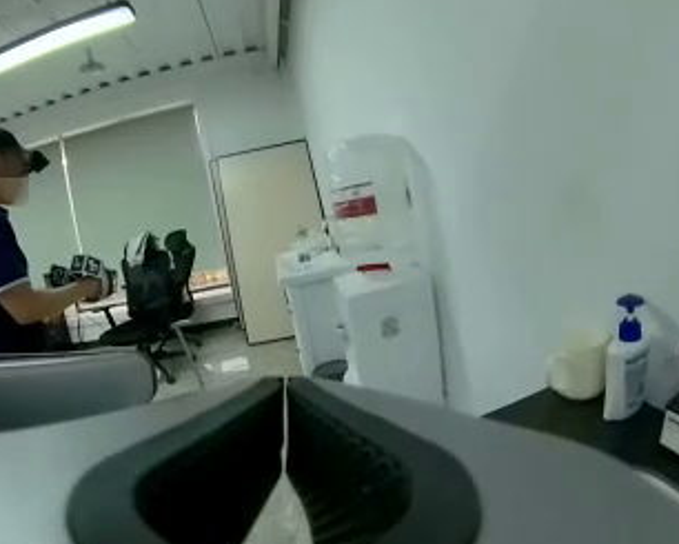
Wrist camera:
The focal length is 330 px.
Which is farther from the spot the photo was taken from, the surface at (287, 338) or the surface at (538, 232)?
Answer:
surface at (287, 338)
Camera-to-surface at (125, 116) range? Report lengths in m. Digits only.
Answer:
3.07
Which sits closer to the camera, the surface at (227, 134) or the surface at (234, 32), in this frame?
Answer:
surface at (234, 32)
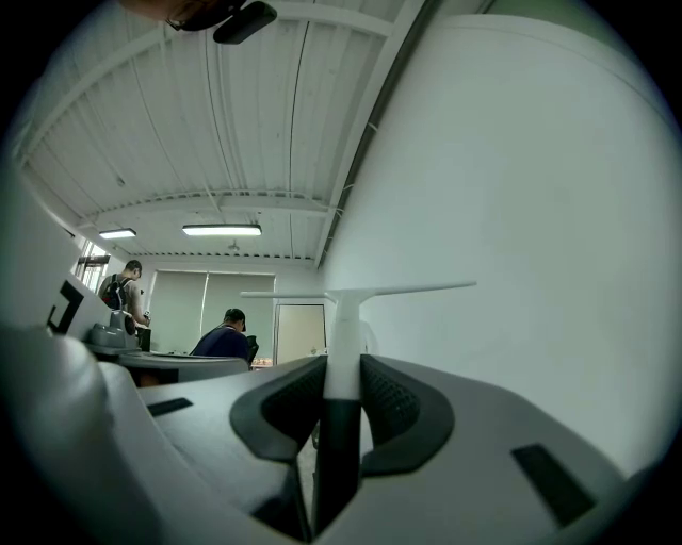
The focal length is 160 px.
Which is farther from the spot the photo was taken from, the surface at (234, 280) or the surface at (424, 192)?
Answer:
surface at (234, 280)
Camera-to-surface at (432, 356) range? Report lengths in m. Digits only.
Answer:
0.55
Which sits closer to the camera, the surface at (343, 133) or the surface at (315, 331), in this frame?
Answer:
surface at (343, 133)
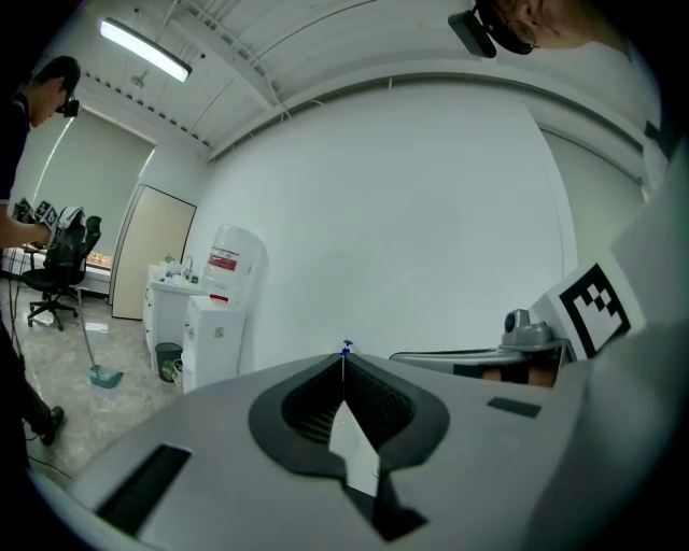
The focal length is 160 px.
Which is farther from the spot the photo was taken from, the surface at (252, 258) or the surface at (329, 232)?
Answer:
surface at (252, 258)
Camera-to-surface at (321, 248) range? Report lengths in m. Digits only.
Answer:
0.79
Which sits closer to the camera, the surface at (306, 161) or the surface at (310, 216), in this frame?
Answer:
surface at (310, 216)
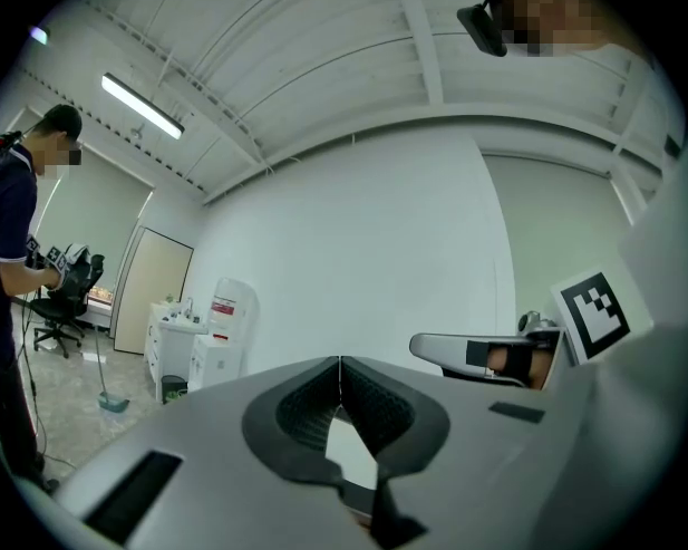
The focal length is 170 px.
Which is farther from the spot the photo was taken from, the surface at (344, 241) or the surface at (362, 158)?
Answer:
surface at (362, 158)
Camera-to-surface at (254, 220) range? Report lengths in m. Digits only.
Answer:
1.66
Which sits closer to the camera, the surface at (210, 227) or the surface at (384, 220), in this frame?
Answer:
surface at (384, 220)
